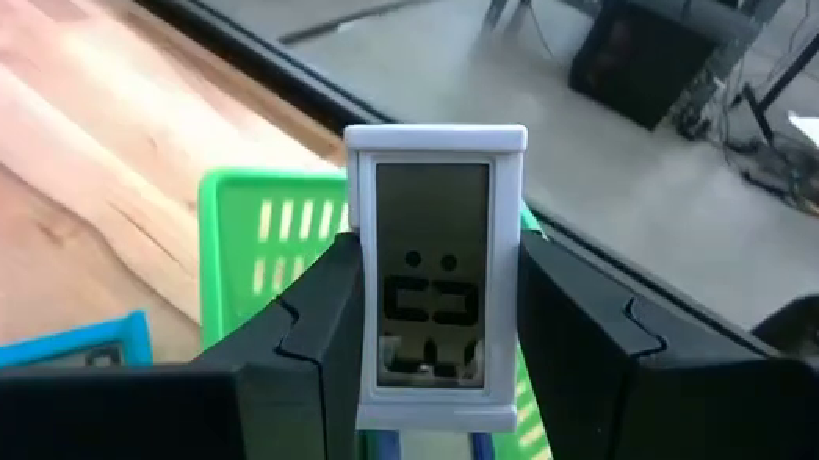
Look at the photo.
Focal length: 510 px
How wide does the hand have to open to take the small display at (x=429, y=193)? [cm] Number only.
2.2
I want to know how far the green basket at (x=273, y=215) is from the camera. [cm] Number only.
17.0
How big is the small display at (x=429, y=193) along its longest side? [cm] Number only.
4.8
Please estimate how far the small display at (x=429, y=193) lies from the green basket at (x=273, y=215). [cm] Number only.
8.3
